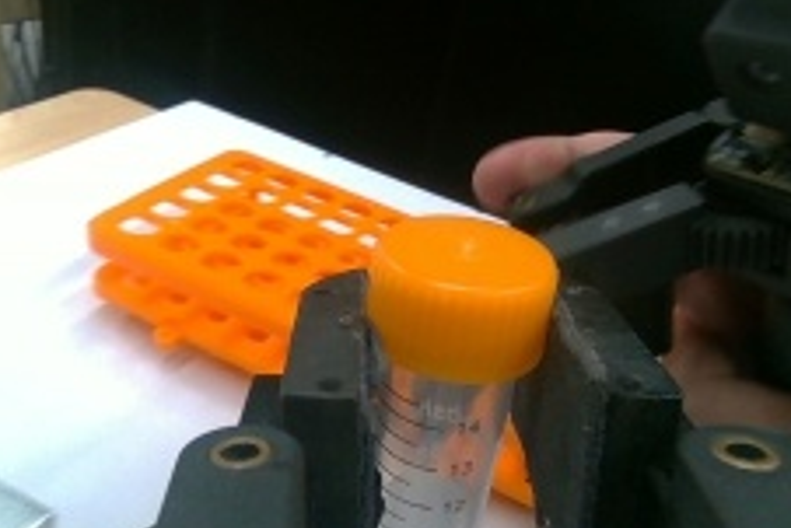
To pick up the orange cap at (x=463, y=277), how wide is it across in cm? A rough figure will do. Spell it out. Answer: Two centimetres
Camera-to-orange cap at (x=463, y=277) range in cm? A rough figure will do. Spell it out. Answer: Nine centimetres
